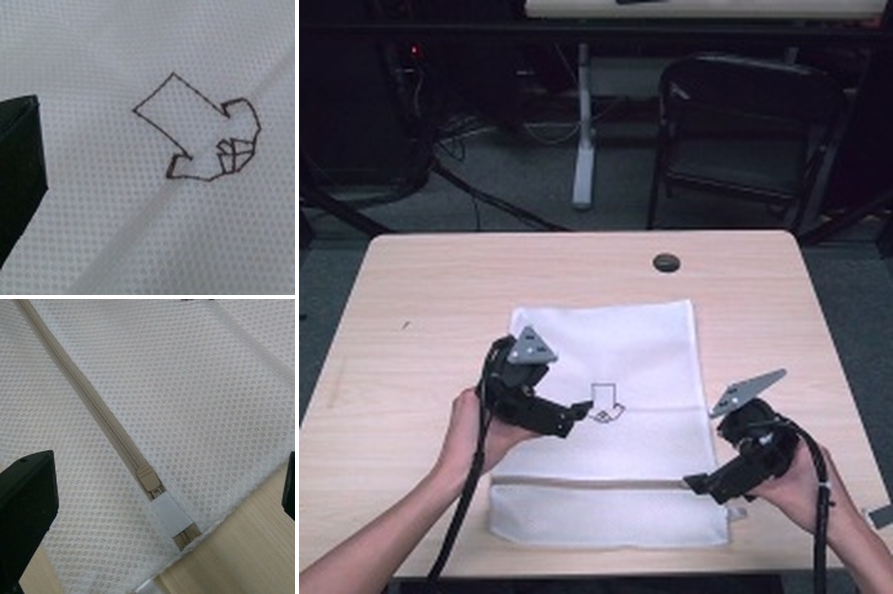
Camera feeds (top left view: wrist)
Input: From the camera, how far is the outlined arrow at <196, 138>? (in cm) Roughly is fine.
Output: 22 cm
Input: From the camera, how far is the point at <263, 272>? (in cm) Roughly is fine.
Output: 19 cm
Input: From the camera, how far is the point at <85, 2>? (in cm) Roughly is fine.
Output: 27 cm
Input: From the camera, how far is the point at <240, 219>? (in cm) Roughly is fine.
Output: 20 cm
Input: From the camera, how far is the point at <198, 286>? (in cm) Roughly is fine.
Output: 19 cm
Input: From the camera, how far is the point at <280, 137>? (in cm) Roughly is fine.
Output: 22 cm
